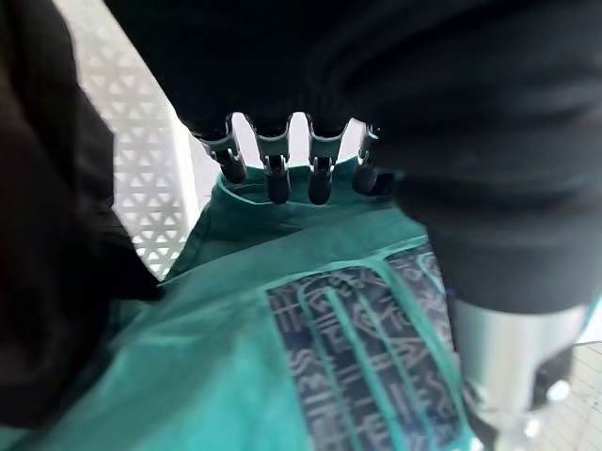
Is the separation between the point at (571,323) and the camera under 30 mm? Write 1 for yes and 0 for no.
0
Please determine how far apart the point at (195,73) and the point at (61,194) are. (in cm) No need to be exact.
around 8 cm
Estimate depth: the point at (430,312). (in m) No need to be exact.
around 0.12 m
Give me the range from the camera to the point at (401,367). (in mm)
around 110 mm
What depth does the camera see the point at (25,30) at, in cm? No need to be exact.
around 11 cm
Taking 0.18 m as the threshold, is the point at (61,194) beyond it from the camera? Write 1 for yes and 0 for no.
0
